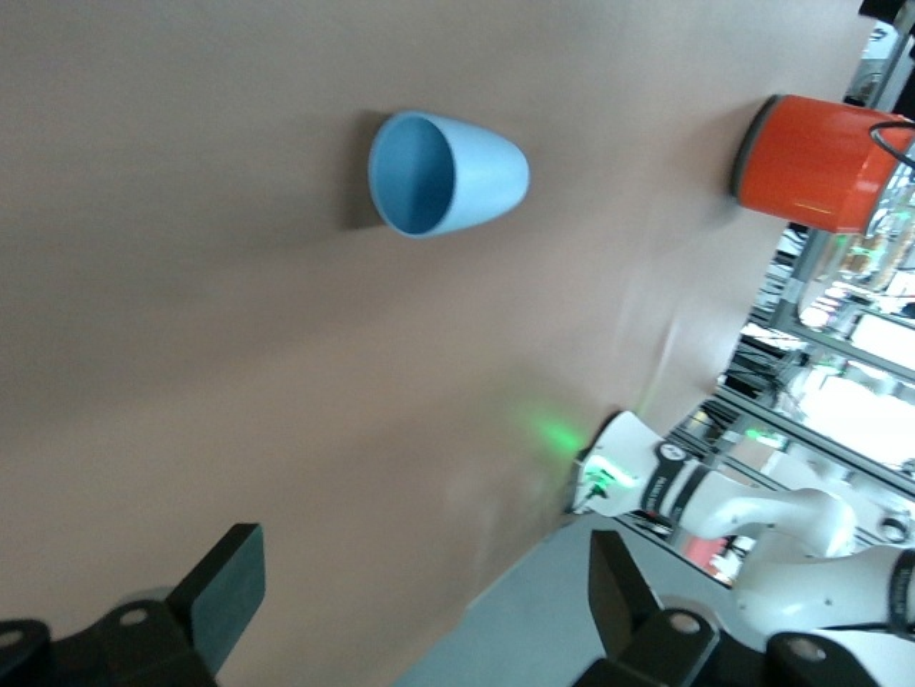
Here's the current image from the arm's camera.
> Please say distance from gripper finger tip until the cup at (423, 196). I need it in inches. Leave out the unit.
11.3
